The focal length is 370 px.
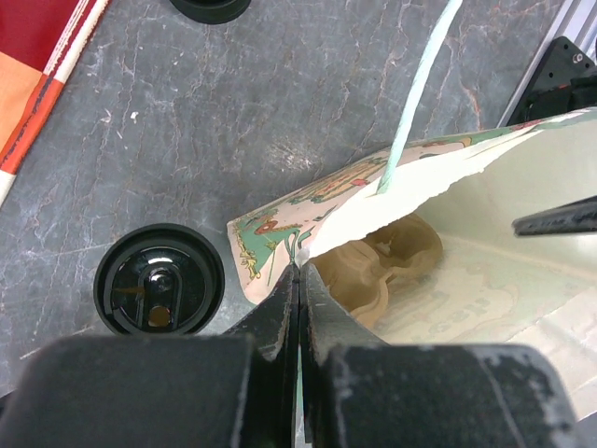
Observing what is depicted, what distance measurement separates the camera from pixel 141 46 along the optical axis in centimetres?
34.3

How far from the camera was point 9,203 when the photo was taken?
0.33 metres

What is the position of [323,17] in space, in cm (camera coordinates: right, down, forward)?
(2.0, -21.8, 38.1)

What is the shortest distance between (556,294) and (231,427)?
0.855 ft

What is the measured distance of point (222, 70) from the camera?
36.3 cm

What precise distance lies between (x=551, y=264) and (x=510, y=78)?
28.6cm

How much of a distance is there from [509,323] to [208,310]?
0.660 feet

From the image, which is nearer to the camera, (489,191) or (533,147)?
(533,147)

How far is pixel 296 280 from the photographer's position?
123 mm

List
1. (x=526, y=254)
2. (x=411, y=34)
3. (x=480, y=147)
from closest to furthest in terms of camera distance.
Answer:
(x=480, y=147) → (x=526, y=254) → (x=411, y=34)

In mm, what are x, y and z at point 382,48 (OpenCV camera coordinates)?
(87, -195, 400)

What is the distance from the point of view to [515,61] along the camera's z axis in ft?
1.45

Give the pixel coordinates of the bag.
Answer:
[373,271]

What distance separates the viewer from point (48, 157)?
33.4 cm

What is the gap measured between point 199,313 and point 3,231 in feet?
0.73

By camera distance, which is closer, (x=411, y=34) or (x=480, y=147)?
(x=480, y=147)

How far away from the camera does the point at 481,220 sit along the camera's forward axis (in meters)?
0.32

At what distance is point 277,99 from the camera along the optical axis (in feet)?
1.24
